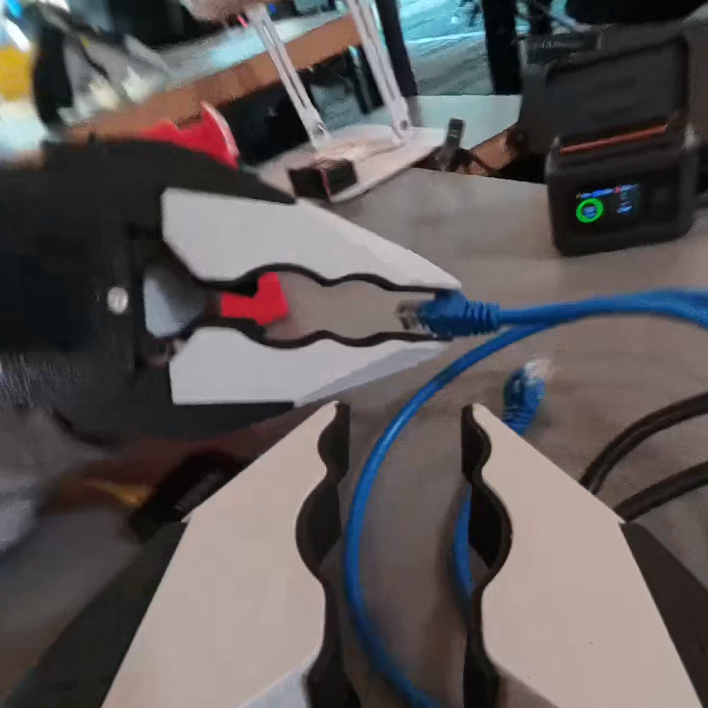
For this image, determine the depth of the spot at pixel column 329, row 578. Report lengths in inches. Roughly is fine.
~8 in.

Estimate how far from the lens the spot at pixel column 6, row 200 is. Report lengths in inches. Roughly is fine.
~7 in.

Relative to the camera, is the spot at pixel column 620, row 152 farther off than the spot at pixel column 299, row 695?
Yep.

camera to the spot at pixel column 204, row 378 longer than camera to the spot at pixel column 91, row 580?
Nope.

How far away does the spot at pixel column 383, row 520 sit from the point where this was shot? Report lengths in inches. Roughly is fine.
~9 in.

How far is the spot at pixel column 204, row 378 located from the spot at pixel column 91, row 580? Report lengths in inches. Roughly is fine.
~5 in.

